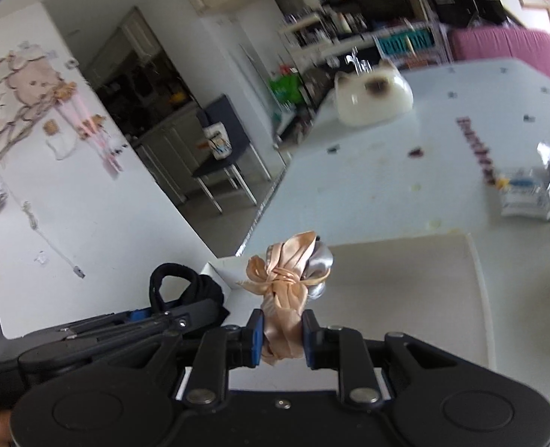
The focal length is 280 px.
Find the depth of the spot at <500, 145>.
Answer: Approx. 30.2 centimeters
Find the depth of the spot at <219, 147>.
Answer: Approx. 185.2 centimeters
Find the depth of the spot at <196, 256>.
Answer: Approx. 146.6 centimeters
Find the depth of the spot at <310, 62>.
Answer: Approx. 173.8 centimeters
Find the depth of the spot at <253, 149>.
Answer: Approx. 220.4 centimeters
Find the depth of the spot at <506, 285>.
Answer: Approx. 17.2 centimeters
